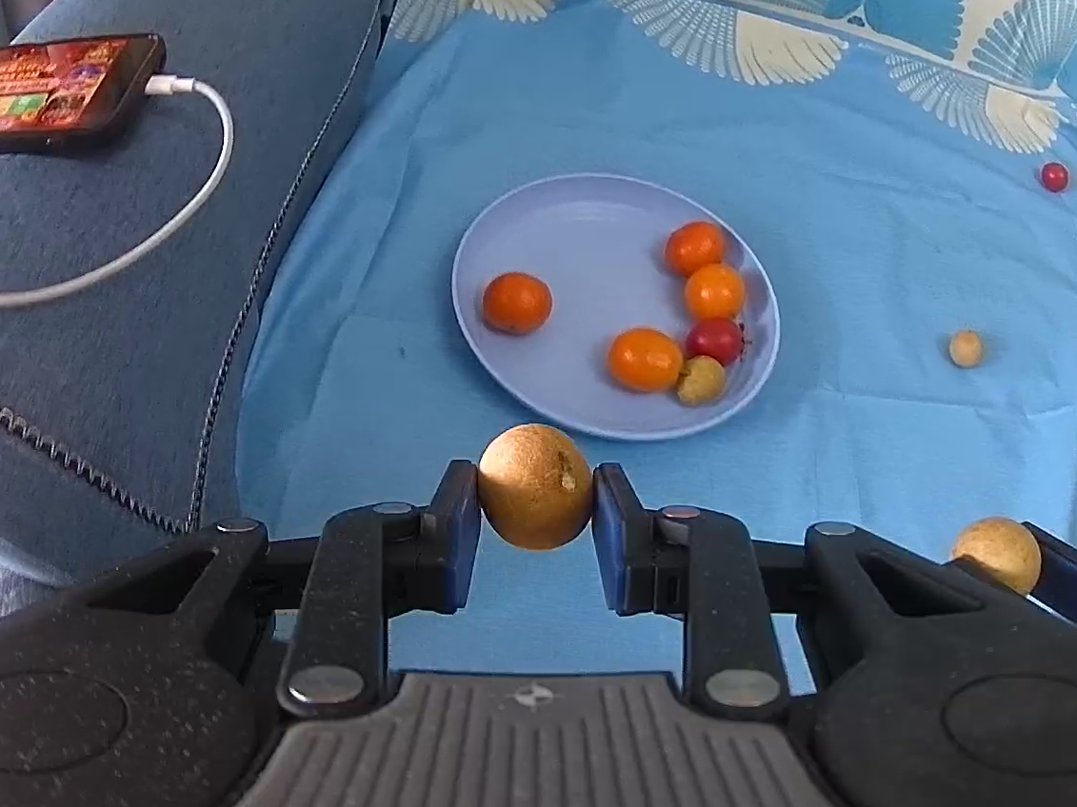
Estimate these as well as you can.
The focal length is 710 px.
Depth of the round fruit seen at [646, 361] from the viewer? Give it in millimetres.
372 mm.
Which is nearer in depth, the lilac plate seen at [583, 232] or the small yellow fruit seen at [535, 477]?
The small yellow fruit.
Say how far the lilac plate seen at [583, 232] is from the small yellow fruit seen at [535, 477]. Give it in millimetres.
324 mm.
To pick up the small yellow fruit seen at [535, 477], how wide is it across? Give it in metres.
0.022 m.
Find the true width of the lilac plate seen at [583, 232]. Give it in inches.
7.5 in.
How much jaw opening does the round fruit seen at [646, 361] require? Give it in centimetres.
3.9 cm.
